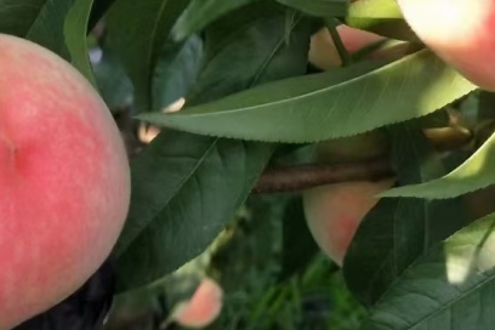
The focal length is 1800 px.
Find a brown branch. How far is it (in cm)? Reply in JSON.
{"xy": [322, 175], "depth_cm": 57.0}
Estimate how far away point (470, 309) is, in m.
0.494
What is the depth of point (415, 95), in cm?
48.1
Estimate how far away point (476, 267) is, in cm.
49.7
